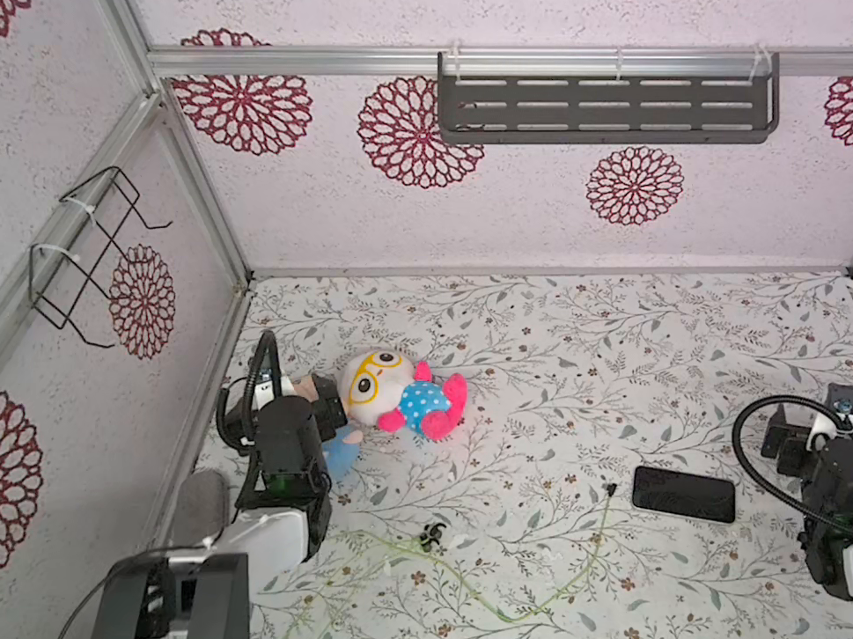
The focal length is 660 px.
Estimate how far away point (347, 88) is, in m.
1.00
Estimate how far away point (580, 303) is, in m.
1.20
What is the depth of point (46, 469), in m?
0.77
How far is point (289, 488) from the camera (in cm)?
70.9
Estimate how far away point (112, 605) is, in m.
0.45
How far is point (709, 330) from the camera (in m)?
1.15
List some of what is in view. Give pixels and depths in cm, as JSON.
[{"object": "black smartphone", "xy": [650, 485], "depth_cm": 97.9}]
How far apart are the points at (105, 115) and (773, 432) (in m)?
0.98
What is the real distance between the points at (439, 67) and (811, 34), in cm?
53.3
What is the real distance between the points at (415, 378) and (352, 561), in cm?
27.8
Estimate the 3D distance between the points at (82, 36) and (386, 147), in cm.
42.2
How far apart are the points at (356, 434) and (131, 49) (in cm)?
61.9
